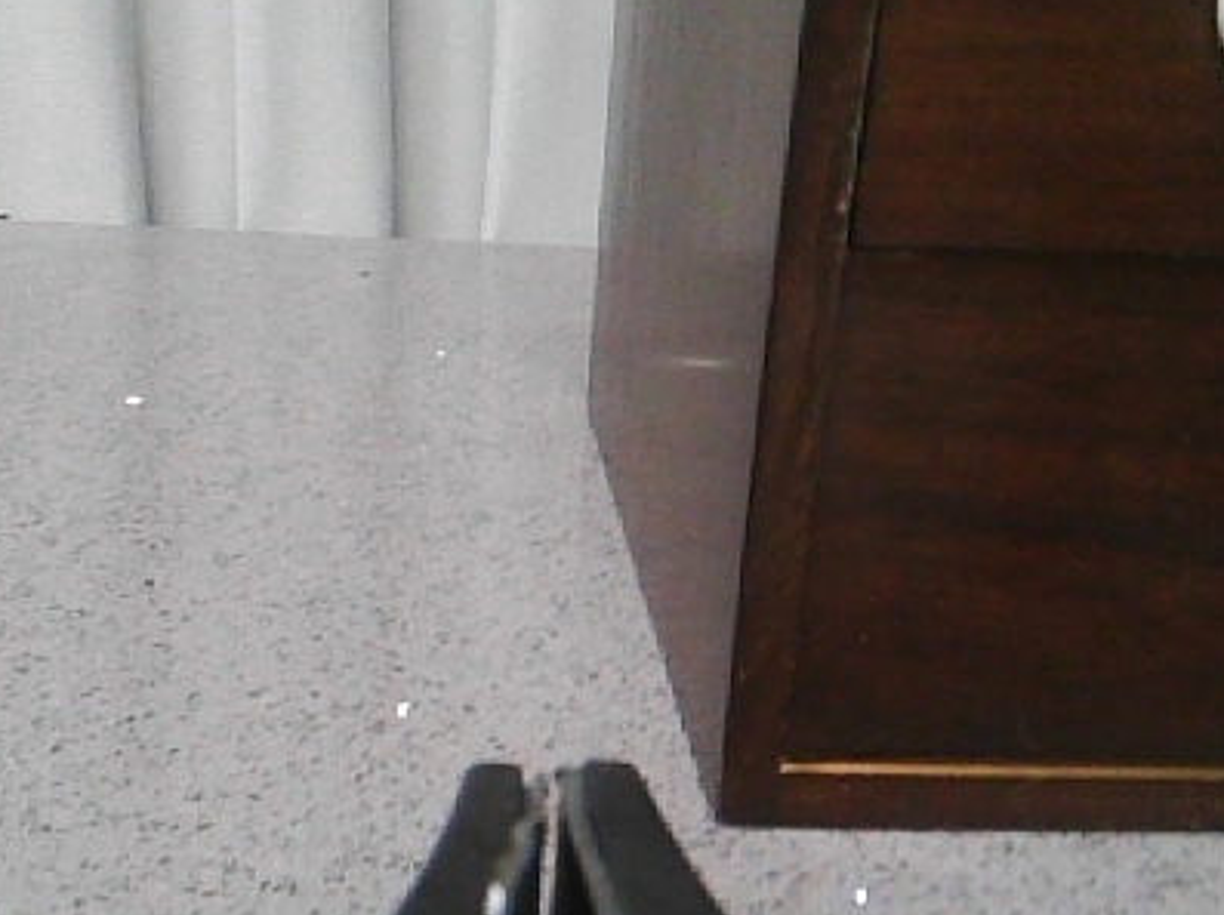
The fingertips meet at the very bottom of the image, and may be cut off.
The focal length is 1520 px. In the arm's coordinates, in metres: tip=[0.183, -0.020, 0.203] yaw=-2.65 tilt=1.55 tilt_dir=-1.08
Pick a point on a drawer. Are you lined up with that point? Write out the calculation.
Drawer: at (1059, 103)
Spot straight below the gripper: below the picture
Offset right in the picture ≈ 0.087 m
Offset up in the picture ≈ 0.162 m
Picture right, in the arm's axes = (cos(yaw), sin(yaw)) = (cos(-2.65), sin(-2.65)) = (-0.882, -0.472)
Picture up, in the arm's axes = (-sin(yaw), cos(yaw)) = (0.472, -0.882)
Move = offset right × picture right + offset up × picture up = 0.087 × (-0.882, -0.472) + 0.162 × (0.472, -0.882) = (0.000, -0.184) m
Goal = tip + move = (0.183, -0.020) + (0.000, -0.184) = (0.183, -0.204) m
Length of the move = √(0.000² + (-0.184)²) = 0.184 m
Lined up (within 0.02 m)? 0.184 ≥ 0.02, so no
